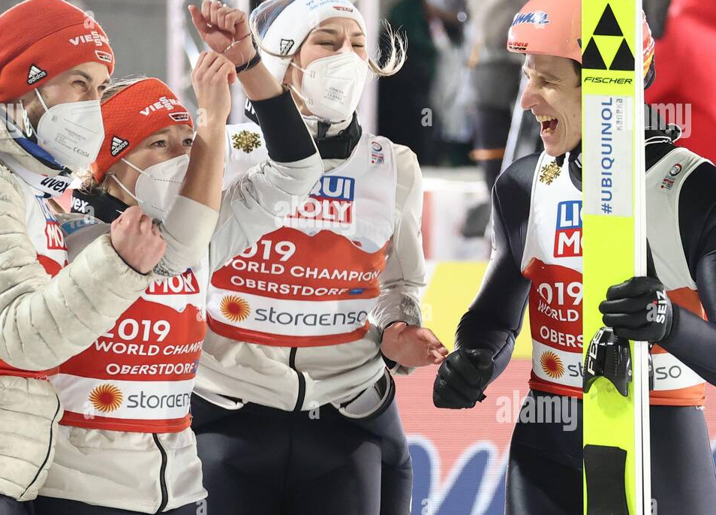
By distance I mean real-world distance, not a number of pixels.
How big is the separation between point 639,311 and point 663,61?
5429mm

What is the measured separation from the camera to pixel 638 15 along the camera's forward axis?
4.91m

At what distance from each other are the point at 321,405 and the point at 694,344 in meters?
1.01

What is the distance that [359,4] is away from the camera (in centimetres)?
1080

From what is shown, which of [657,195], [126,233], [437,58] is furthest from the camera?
[437,58]

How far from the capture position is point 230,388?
5371 mm

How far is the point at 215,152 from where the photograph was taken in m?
4.76

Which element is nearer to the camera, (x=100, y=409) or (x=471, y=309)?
(x=100, y=409)

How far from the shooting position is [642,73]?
16.2 ft

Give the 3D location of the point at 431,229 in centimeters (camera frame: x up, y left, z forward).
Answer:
(13, -33, 1020)

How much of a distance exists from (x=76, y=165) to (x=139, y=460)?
63cm

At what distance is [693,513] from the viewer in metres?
5.30

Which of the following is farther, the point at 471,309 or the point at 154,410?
the point at 471,309

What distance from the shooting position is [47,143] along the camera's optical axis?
4.56 meters

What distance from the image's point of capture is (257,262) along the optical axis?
5.36m

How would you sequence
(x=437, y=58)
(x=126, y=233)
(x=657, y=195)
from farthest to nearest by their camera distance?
(x=437, y=58), (x=657, y=195), (x=126, y=233)

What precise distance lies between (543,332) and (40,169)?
57.9 inches

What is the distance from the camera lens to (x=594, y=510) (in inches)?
199

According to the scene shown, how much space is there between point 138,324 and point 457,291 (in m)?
2.27

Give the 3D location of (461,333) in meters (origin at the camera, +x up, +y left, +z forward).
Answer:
(-0.19, -0.26, 5.65)

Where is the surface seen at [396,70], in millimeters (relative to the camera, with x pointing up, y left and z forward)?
(470, -97, 5736)

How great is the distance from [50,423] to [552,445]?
1431mm

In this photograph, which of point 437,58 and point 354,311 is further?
point 437,58
